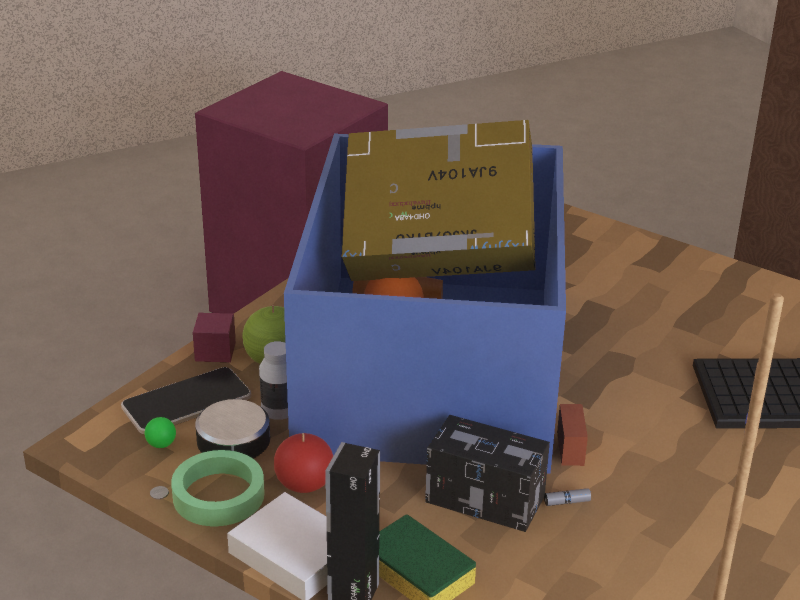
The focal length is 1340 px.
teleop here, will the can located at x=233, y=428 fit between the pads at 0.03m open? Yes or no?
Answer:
No.
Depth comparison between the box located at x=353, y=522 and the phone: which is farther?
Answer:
The phone.
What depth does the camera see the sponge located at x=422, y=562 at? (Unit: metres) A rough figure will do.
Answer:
1.4m.
